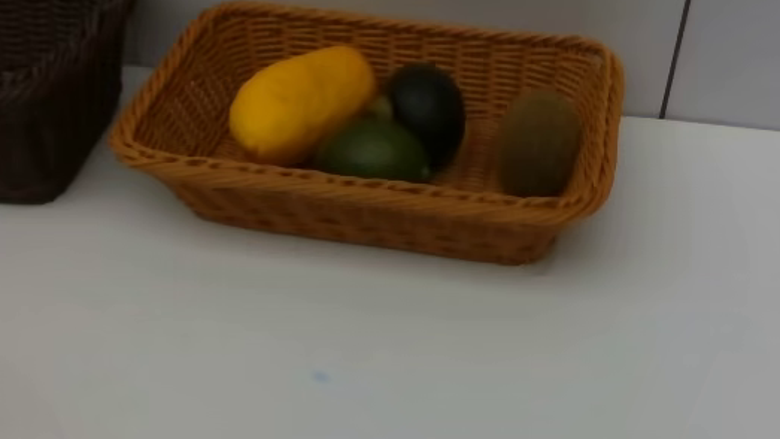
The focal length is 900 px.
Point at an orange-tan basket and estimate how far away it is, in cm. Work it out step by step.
Position in the image: (172, 135)
Opposite edges: (130, 106), (615, 158)
Span in the image = √((615 - 130)² + (158 - 106)²) = 488 px
Real span ≈ 29.6 cm
Depth = focal length · real span / span in the image = 900 · 29.6 / 488 = 54.6 cm
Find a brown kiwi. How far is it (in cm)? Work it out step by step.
Position in the image: (540, 135)
Opposite edges: (498, 143), (579, 143)
Span in the image = 579 - 498 = 81 px
Real span ≈ 5.1 cm
Depth = focal length · real span / span in the image = 900 · 5.1 / 81 = 56.7 cm
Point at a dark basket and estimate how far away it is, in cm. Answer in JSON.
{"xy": [39, 32], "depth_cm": 67.5}
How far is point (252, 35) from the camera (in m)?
0.658
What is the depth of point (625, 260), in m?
0.559
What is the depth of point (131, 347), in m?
0.505
